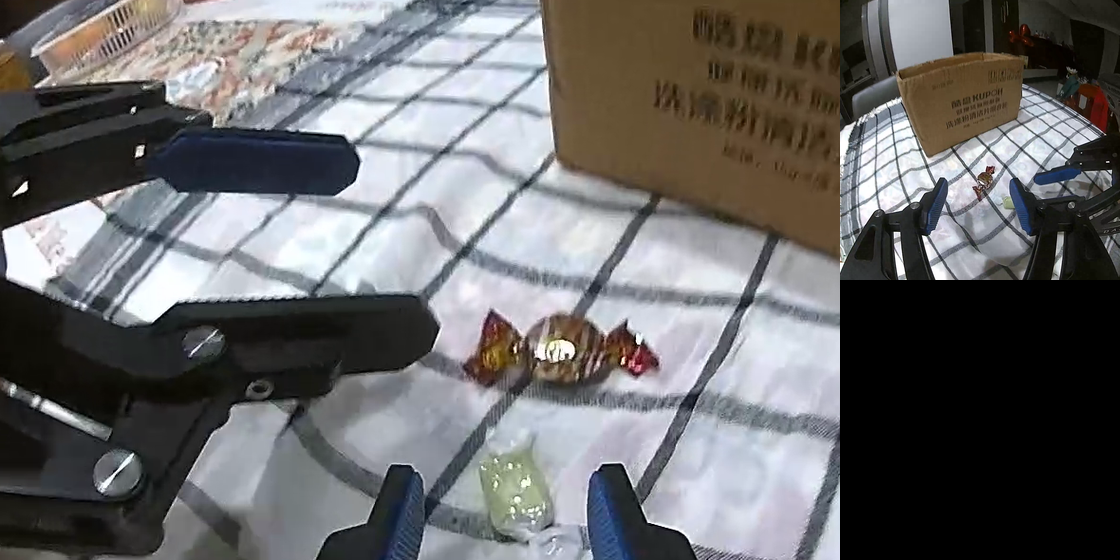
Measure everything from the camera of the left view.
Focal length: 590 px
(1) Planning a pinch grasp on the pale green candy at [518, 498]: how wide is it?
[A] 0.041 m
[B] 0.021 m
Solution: [B]
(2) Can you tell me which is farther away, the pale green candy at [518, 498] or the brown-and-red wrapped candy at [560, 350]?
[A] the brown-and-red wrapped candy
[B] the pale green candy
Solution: [A]
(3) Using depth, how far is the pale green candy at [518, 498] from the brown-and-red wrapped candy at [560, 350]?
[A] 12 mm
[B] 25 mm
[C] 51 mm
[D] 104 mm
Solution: [C]
